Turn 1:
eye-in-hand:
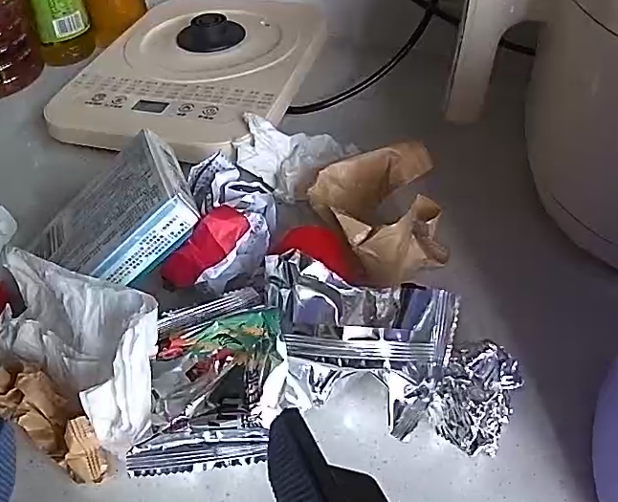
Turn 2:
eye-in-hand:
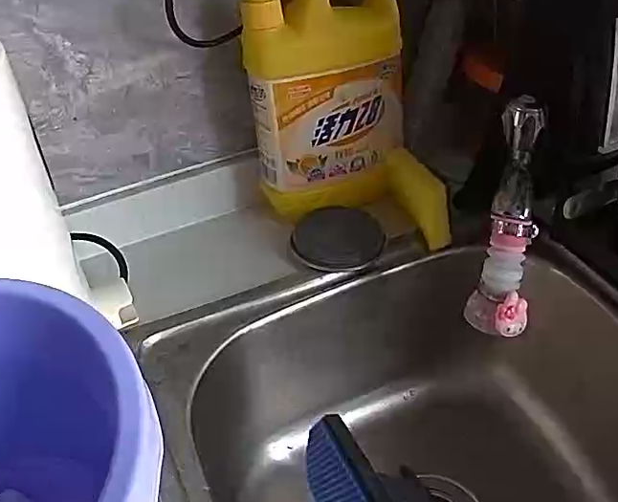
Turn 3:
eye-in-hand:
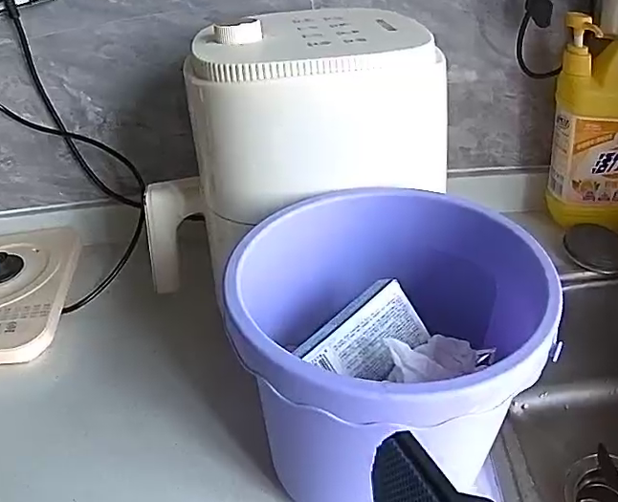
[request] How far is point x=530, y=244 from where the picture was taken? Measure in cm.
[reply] 34.6 cm
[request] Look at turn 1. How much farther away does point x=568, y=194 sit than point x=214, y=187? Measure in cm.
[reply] 4.8 cm
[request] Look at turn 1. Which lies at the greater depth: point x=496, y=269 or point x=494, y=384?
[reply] Point x=496, y=269
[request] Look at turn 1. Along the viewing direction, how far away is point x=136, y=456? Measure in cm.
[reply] 21.6 cm
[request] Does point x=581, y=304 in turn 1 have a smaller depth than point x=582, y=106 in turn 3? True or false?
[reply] True
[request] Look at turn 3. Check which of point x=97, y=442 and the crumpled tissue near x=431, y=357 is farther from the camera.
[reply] Point x=97, y=442
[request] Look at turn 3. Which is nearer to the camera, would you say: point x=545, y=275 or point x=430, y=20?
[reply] Point x=545, y=275
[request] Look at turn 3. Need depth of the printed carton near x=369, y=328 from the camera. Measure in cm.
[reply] 36.2 cm
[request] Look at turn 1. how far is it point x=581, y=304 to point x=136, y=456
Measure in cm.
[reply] 24.6 cm
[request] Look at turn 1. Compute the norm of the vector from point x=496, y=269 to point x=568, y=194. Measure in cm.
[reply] 6.1 cm
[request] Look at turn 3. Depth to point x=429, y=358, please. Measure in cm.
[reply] 36.0 cm
